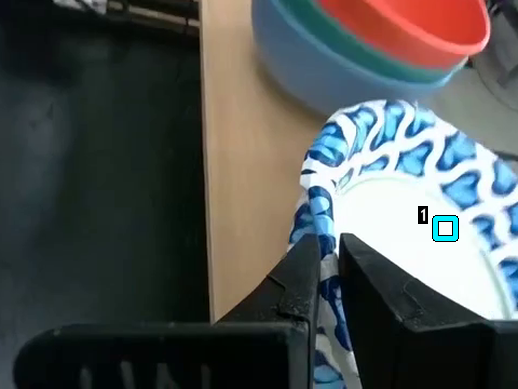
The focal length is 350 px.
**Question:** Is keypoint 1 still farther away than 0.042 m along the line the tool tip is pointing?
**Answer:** yes

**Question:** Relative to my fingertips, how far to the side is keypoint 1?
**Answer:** right 0.072 m

